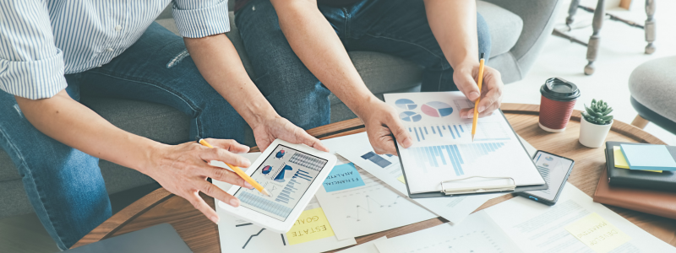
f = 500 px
Q1. From the camera, how far is the yellow pencil at [477, 99] in centimeters? Reply in plain English.
A1. 100cm from the camera.

Q2. From the camera, how far is the black smartphone in centimeters? Reply in plain English.
A2. 93cm from the camera.

Q3. From the camera, how far is the white tablet at [282, 185] in centimeters? Reply in plain English.
A3. 85cm from the camera.

Q4. From the camera, how far is the clipboard clip in centimeters? Reply in plain English.
A4. 83cm from the camera.

Q5. From the camera, how far is the document with bar chart at [457, 145] in centimeters? Reply in plain English.
A5. 92cm from the camera.

Q6. From the camera, how far is the surface at [432, 189] in centimeters? Reply in plain English.
A6. 83cm from the camera.

